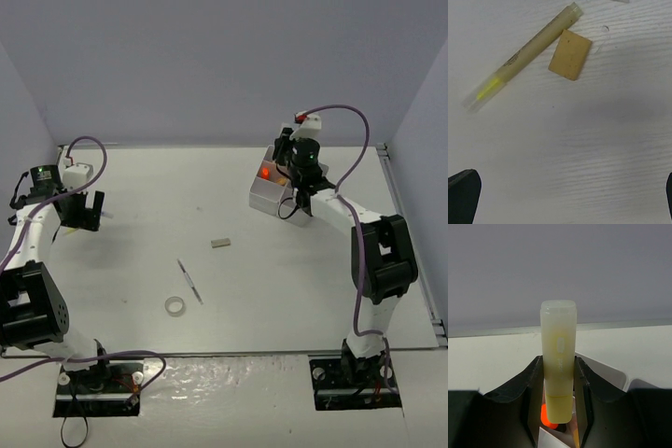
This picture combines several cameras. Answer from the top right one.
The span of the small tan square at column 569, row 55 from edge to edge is 23mm.
